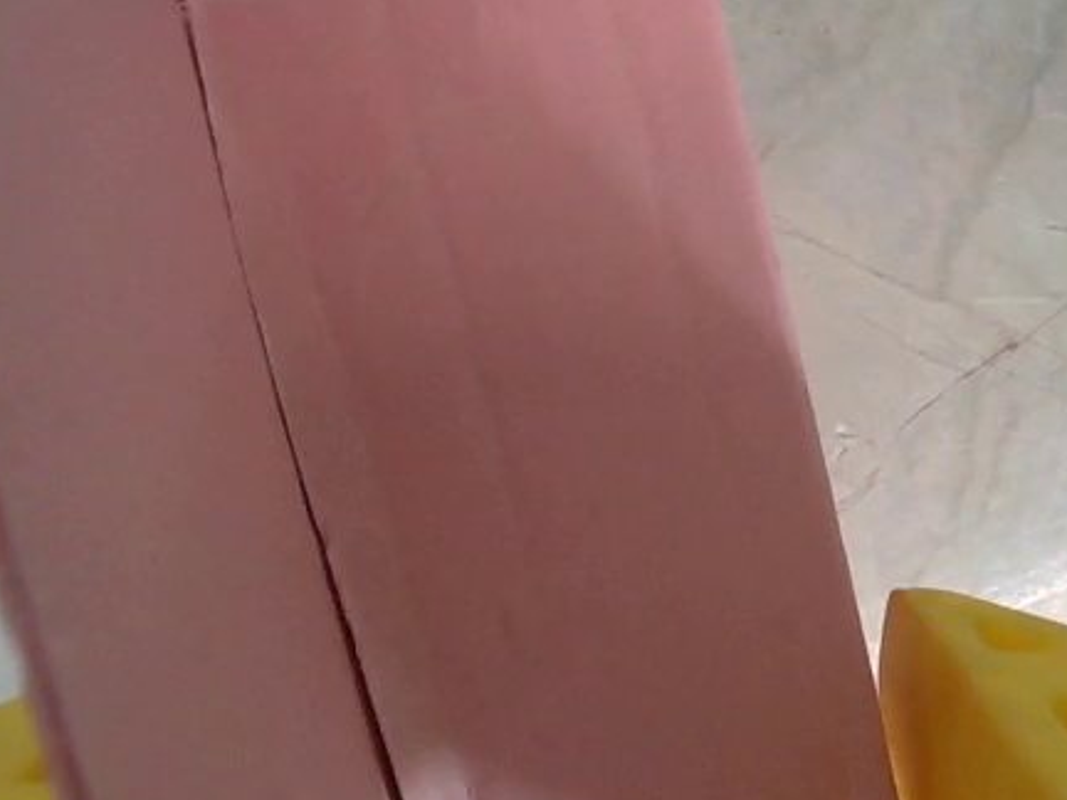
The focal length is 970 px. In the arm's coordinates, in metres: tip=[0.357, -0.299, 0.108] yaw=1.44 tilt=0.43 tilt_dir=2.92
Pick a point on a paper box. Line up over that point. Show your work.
Paper box: at (332, 235)
Going straight down, the gripper lands at: (636, 644)
Offset right in the picture: about -0.024 m
Offset up in the picture: about 0.039 m
Picture right, in the arm's axes = (cos(yaw), sin(yaw)) = (cos(1.44), sin(1.44)) = (0.130, 0.991)
Picture up, in the arm's axes = (-sin(yaw), cos(yaw)) = (-0.991, 0.130)
Move = offset right * picture right + offset up * picture up = -0.024 * (0.130, 0.991) + 0.039 * (-0.991, 0.130) = (-0.042, -0.019) m
Target = tip + move = (0.357, -0.299) + (-0.042, -0.019) = (0.315, -0.318) m
Distance to move = sqrt((-0.042)^2 + (-0.019)^2) = 0.046 m
Lined up before moving (within 0.02 m)? 0.046 >= 0.02, so no
